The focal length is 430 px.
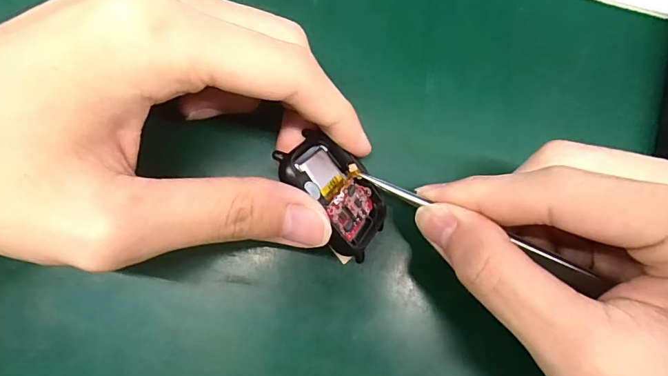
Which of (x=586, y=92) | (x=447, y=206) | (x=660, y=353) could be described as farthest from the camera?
(x=586, y=92)

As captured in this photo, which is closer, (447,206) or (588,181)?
(588,181)

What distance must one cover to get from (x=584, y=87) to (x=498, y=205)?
0.329 ft

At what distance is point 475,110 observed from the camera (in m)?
0.19

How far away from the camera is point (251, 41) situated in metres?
0.13

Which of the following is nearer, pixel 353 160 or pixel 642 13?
pixel 353 160

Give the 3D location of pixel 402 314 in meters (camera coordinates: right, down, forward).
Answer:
(0.028, 0.051, 0.174)

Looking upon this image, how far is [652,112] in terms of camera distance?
0.652 ft

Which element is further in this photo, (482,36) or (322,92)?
(482,36)

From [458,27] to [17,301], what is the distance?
0.21 m

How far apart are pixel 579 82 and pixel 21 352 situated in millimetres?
259

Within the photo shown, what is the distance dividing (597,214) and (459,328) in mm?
76

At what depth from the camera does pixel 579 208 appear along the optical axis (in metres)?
0.12

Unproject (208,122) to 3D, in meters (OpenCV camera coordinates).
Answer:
(-0.051, -0.027, 0.174)

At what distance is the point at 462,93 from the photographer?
0.633ft

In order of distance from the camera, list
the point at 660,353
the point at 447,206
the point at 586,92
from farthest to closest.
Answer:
1. the point at 586,92
2. the point at 447,206
3. the point at 660,353

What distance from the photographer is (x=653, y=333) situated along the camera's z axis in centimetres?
11.9

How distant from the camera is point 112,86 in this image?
0.11 metres

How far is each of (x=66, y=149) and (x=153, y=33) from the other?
0.04m

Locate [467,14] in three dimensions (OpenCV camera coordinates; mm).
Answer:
(62, -81, 200)

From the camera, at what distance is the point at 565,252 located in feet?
0.54

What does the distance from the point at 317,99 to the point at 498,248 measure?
0.08 metres

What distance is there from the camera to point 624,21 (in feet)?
0.68
